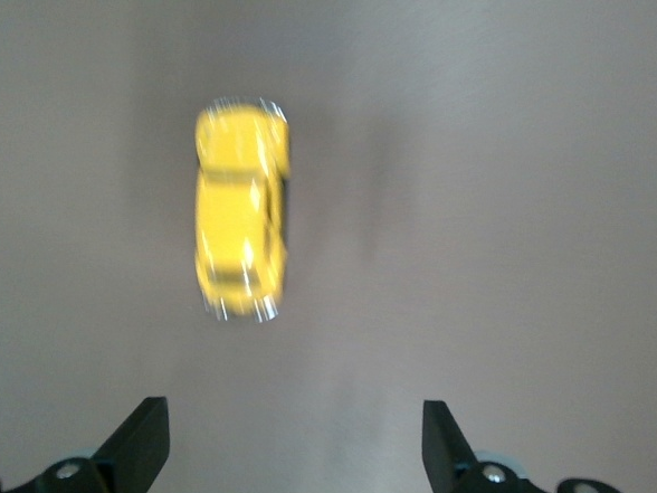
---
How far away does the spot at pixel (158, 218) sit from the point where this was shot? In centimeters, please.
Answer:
Looks like 24.2 centimetres.
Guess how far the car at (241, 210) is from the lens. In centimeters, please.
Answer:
Around 19.5 centimetres.
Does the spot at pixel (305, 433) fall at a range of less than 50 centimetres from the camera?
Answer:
Yes
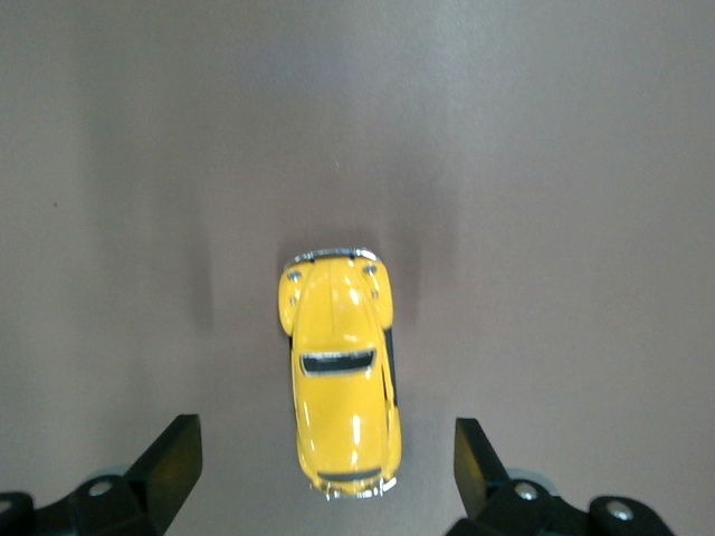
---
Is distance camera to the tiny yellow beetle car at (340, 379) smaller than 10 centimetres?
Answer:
No
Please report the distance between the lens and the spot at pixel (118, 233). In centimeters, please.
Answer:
Around 18.7 centimetres.
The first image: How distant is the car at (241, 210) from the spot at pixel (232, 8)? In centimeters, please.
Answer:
It's about 11.7 centimetres.
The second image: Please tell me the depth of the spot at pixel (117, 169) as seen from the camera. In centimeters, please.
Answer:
Depth: 18.3 centimetres.
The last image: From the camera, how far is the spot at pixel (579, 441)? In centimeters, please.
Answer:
Maybe 20.7 centimetres.
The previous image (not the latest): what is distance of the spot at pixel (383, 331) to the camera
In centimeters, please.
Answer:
I'd estimate 24.7 centimetres.
